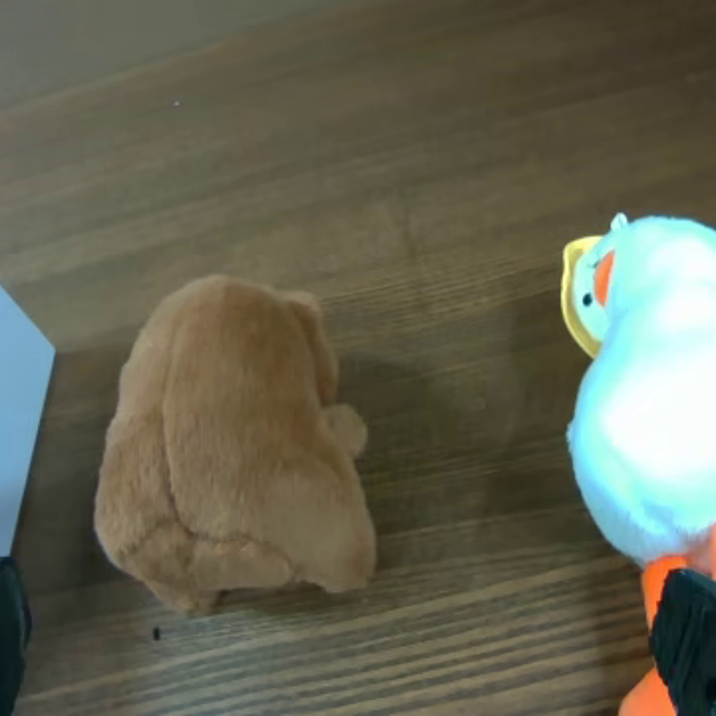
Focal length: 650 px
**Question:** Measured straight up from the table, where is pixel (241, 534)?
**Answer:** It's 57 mm up.

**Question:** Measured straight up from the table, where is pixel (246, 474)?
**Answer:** It's 68 mm up.

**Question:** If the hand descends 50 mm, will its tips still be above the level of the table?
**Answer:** yes

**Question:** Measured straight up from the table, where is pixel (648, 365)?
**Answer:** It's 87 mm up.

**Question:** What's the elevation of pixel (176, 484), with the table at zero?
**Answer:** It's 70 mm up.

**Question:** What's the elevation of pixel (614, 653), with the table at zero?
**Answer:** It's 0 mm up.

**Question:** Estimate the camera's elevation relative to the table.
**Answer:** The camera is at 217 mm.

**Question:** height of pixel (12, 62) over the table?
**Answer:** It's 32 mm up.

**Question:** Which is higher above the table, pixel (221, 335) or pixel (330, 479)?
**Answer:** It's pixel (221, 335).

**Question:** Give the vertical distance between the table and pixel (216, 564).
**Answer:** Its height is 50 mm.

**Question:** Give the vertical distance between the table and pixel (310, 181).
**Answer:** It's 0 mm up.

